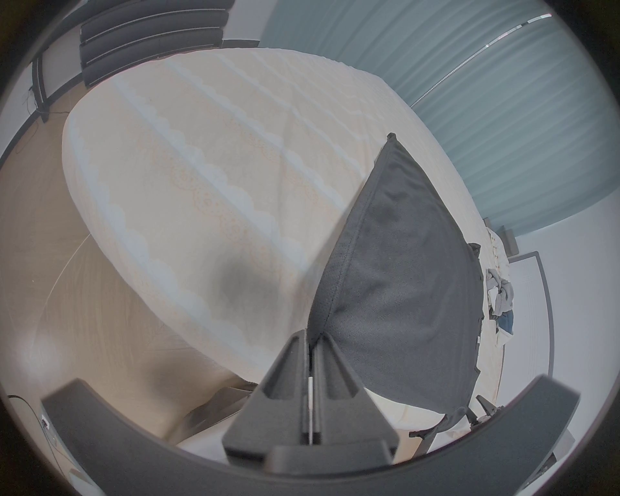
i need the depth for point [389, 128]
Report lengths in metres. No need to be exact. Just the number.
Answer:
0.34
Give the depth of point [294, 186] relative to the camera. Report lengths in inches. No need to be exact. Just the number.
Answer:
6
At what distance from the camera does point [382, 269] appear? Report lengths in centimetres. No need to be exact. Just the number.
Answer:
17
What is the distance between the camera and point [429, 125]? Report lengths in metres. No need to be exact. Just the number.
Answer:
0.99
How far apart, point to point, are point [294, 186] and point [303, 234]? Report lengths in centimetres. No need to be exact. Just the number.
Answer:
5
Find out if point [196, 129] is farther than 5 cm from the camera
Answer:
yes
